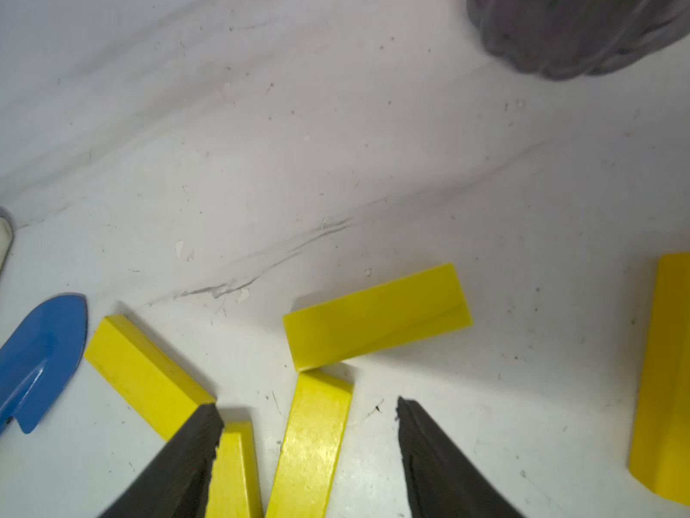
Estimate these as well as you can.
Tip to tip, the yellow building block at <414, 307> measures about 9.0 cm.
